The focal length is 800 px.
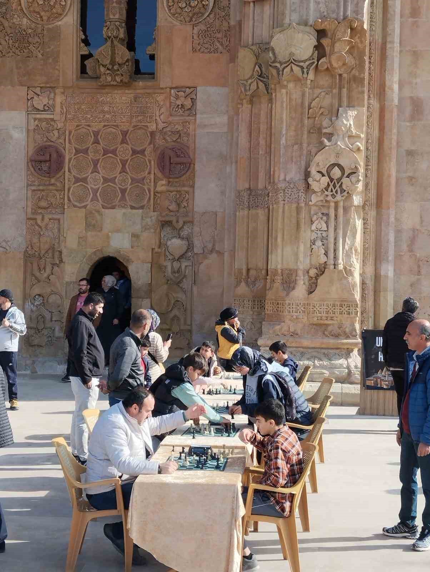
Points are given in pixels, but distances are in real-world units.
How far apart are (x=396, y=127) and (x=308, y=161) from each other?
8.75 ft

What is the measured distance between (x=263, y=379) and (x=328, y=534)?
145 centimetres

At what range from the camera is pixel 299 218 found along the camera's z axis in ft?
44.0

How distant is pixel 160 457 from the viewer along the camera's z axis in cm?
551

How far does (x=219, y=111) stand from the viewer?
15.7 meters

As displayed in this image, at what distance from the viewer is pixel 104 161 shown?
16000mm

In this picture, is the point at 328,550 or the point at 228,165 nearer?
the point at 328,550

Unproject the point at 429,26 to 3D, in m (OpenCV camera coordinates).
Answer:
(4.11, -4.96, 15.27)

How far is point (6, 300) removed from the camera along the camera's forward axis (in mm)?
11359

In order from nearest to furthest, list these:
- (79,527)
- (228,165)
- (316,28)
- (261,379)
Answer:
(79,527)
(261,379)
(316,28)
(228,165)

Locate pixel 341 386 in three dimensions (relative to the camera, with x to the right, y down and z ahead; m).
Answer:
(2.01, 1.59, 12.65)

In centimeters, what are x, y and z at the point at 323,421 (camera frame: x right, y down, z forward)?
(87, 109, 641)

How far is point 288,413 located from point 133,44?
1084 centimetres

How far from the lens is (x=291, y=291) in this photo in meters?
13.5

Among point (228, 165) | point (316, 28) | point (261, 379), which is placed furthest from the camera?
point (228, 165)

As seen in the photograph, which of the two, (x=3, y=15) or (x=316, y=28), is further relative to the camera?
(x=3, y=15)

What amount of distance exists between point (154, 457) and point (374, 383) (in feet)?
20.2

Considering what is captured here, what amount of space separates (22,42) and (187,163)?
13.4 feet

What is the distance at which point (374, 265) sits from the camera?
15.1 metres

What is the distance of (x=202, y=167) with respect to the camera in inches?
621

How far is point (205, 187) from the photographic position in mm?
15750

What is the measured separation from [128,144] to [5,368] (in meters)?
6.19

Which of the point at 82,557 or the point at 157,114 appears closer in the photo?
the point at 82,557
